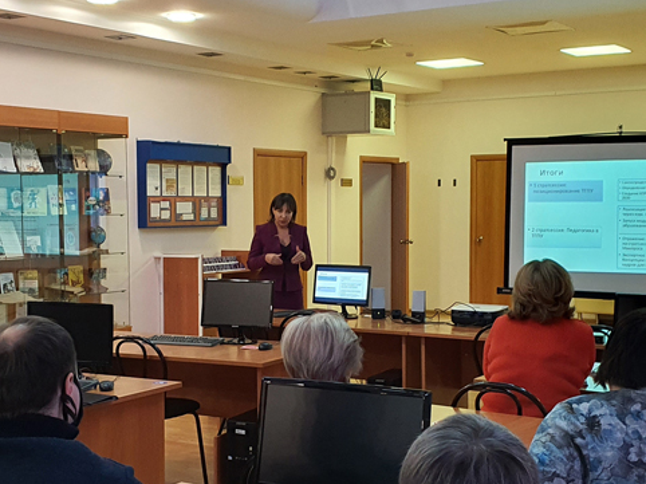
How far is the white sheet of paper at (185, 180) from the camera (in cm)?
875.8
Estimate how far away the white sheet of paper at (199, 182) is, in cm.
897.7
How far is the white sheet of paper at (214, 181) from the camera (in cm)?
914.8
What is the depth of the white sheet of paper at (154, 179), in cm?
842.2
